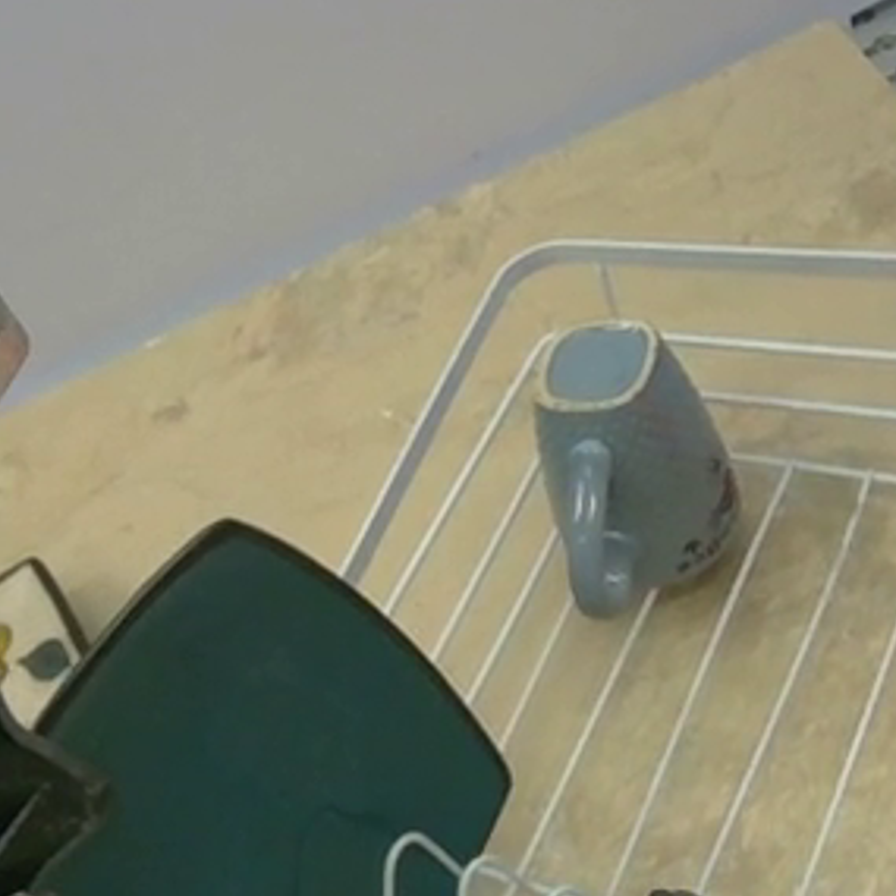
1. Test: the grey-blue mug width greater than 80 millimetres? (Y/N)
N
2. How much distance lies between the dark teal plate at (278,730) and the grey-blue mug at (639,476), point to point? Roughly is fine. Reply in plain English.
160 millimetres or so.
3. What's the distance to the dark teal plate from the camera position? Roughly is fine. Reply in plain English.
Close to 396 millimetres.
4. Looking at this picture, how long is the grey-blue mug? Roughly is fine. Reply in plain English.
close to 98 millimetres
